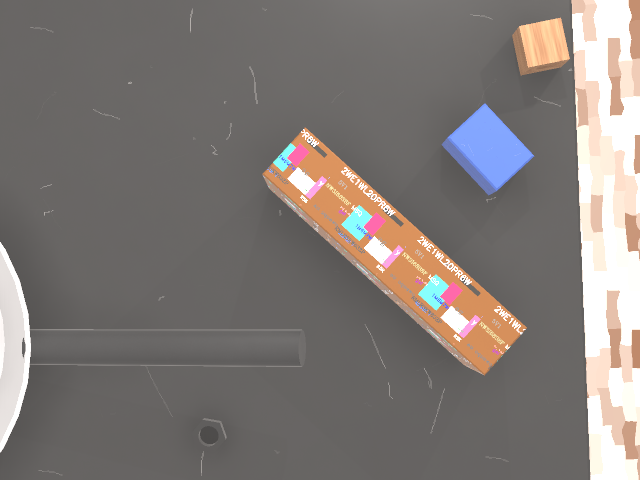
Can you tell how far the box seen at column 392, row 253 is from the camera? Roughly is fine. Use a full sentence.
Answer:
The distance between the lens and the box seen at column 392, row 253 is 65cm.
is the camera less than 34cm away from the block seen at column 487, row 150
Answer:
No.
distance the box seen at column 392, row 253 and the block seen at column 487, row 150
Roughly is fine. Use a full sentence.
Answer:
The box seen at column 392, row 253 and the block seen at column 487, row 150 sit about 11cm from each other.
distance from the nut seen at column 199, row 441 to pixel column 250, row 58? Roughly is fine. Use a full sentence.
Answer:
In the real scene, the nut seen at column 199, row 441 and pixel column 250, row 58 are separated by 25cm, point to point.
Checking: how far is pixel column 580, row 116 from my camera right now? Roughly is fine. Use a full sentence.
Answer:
The estimated depth of pixel column 580, row 116 from the camera is 161cm.
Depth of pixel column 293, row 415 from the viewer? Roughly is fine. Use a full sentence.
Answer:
Pixel column 293, row 415 lies at roughly 74cm from the camera.
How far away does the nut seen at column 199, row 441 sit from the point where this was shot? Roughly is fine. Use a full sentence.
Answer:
In this image, the depth of the nut seen at column 199, row 441 is roughly 73cm.
